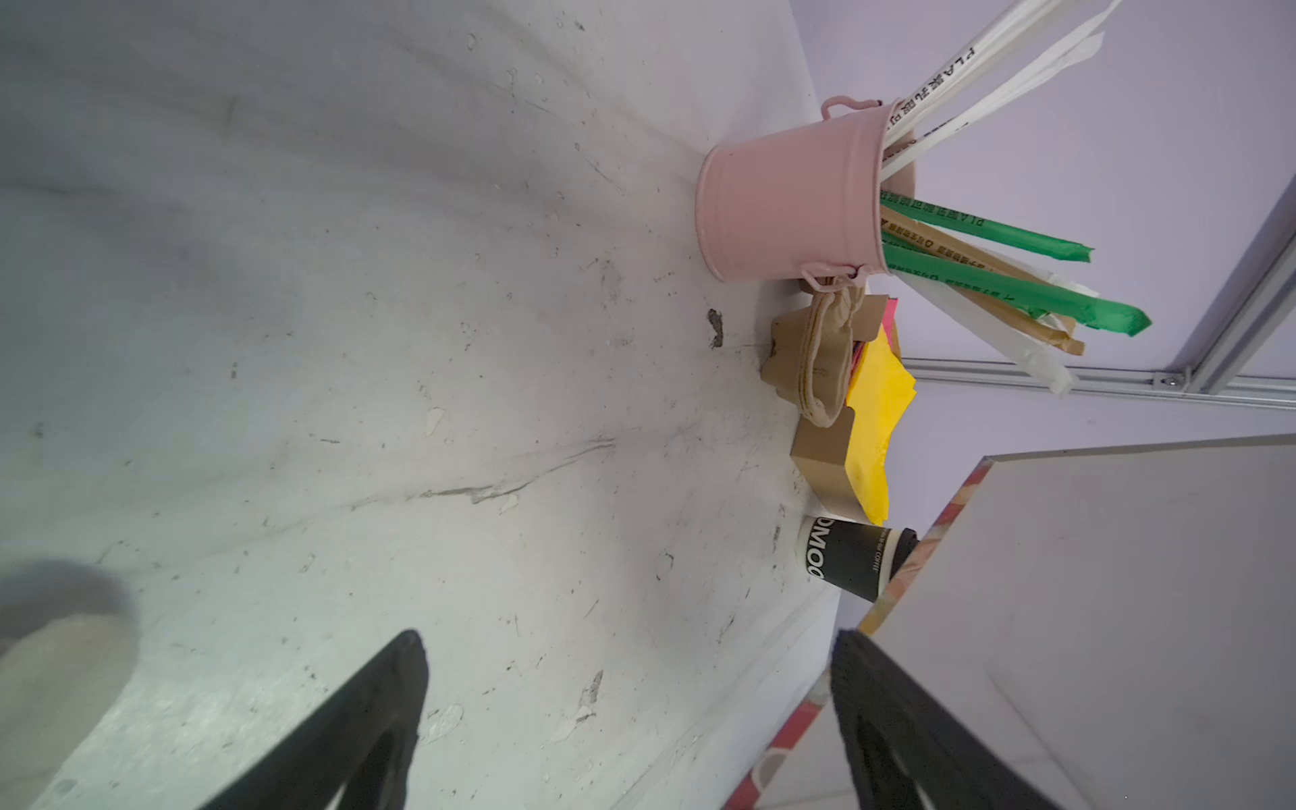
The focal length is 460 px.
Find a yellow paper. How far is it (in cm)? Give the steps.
Position in the image: (879, 395)
Opposite edges: (857, 499), (891, 351)
Span in pixels = √((891 − 857)² + (499 − 351)²) = 152 px
Actual span ≈ 18.7 cm
Depth = focal length × actual span / span in pixels = 460 × 18.7 / 152 = 56.6 cm
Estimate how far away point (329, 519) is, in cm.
16.1
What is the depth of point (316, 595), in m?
0.161
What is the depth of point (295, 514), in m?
0.153
